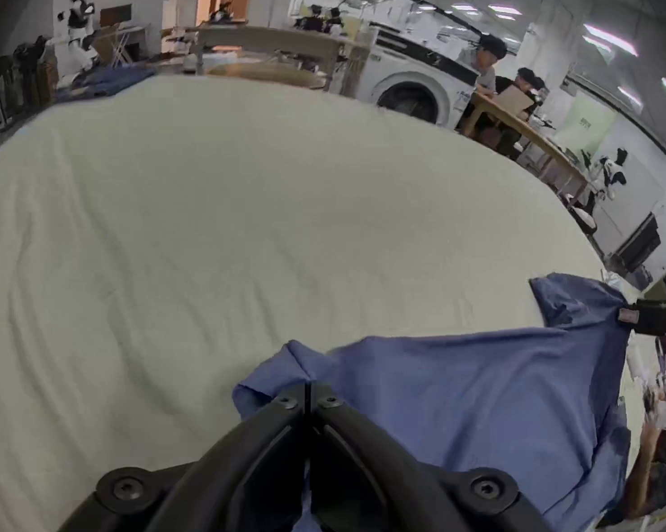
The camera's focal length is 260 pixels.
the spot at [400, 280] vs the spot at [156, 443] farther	The spot at [400, 280].
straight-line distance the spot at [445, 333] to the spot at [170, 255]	254 mm.
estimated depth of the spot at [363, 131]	514 mm.
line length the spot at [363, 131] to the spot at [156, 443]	604 mm.
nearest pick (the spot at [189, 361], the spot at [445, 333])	The spot at [189, 361].
